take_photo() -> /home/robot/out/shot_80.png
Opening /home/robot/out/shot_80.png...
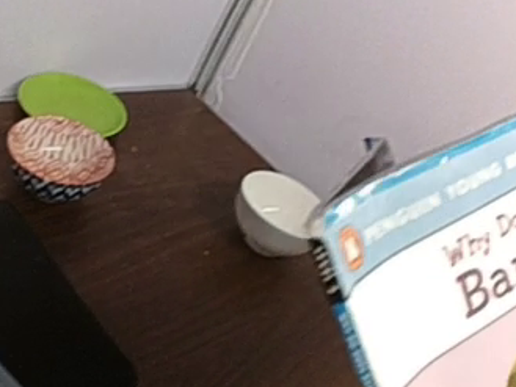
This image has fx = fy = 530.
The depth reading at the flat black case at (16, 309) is 0.381 metres.
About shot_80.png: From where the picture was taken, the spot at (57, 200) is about 0.510 metres away.
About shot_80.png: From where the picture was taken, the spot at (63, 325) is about 0.390 metres away.
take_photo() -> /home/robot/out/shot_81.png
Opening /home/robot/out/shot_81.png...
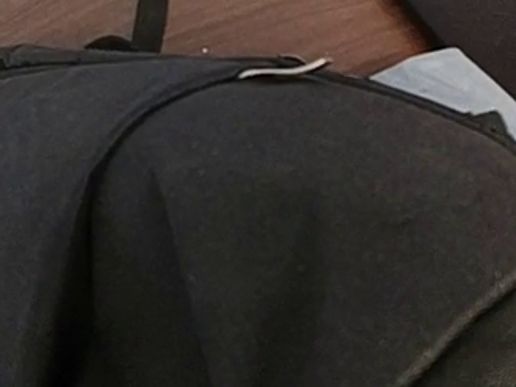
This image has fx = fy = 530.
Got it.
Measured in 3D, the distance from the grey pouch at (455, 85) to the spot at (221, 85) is 0.157 metres.
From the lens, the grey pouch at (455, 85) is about 0.288 metres away.
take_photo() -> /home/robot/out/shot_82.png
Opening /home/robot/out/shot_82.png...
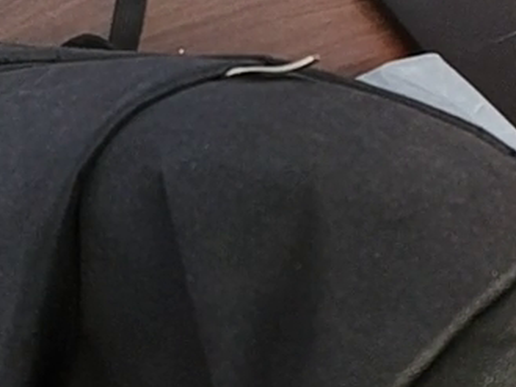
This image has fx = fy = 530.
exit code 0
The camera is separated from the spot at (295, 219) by 0.152 metres.
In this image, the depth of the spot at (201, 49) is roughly 0.390 metres.
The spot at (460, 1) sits 0.336 metres from the camera.
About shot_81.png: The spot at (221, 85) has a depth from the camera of 0.201 metres.
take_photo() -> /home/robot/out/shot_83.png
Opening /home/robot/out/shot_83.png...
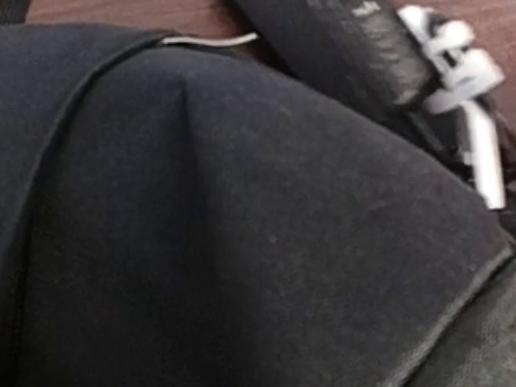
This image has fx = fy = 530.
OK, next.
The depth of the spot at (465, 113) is 0.168 metres.
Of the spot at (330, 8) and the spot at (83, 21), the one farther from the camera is the spot at (83, 21).
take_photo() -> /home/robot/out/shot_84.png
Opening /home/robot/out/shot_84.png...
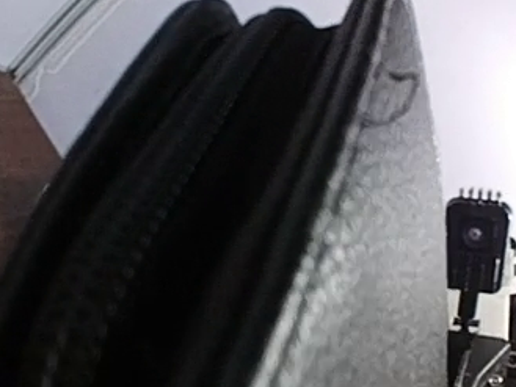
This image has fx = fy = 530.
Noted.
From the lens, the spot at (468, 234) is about 0.255 metres away.
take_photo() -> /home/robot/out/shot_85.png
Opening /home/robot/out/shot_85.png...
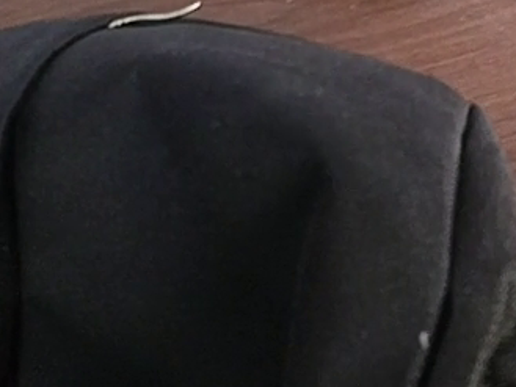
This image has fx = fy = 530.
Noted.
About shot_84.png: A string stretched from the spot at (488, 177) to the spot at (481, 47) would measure 0.184 metres.
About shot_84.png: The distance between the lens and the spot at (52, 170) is 0.729 metres.
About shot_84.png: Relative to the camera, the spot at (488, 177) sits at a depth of 0.680 metres.
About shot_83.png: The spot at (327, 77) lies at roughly 0.361 metres from the camera.
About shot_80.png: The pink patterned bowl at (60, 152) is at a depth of 0.570 metres.
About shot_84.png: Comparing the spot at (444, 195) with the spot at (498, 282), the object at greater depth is the spot at (444, 195).
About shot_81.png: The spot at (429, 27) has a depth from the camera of 0.338 metres.
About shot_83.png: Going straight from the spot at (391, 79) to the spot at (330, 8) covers 0.033 metres.
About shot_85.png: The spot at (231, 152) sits 0.099 metres from the camera.
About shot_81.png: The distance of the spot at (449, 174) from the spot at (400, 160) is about 0.015 metres.
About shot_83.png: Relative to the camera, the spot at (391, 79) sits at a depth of 0.170 metres.
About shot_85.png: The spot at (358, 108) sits 0.089 metres from the camera.
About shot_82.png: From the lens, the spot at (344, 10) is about 0.386 metres away.
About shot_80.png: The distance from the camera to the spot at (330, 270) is 0.137 metres.
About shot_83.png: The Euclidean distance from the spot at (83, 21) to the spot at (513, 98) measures 0.378 metres.
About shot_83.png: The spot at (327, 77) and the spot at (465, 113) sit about 0.201 metres from each other.
